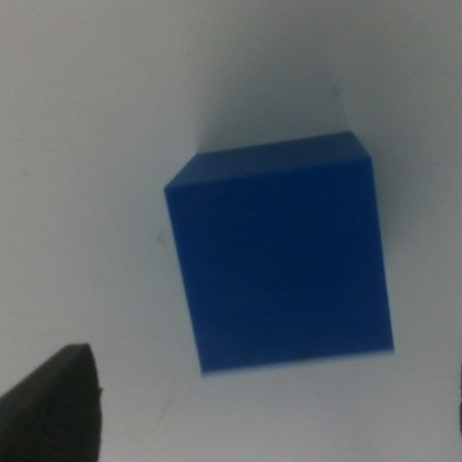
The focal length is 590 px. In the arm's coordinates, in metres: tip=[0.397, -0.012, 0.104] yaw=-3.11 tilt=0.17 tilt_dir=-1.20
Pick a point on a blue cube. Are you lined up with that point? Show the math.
Blue cube: pixel (279, 253)
Where the gripper would land: (293, 322)
Gap right in the picture ≈ -0.002 m
Gap up in the picture ≈ 0.018 m
Picture right, in the arm's axes = (cos(yaw), sin(yaw)) = (cos(-3.11), sin(-3.11)) = (-1.000, -0.032)
Picture up, in the arm's axes = (-sin(yaw), cos(yaw)) = (0.032, -1.000)
Move = gap right × picture right + gap up × picture up = -0.002 × (-1.000, -0.032) + 0.018 × (0.032, -1.000) = (0.003, -0.018) m
Goal = tip + move = (0.397, -0.012) + (0.003, -0.018) = (0.400, -0.030) m
Distance to move = √(0.003² + (-0.018)²) = 0.018 m
Lined up (within 0.02 m)? 0.018 < 0.02, so yes
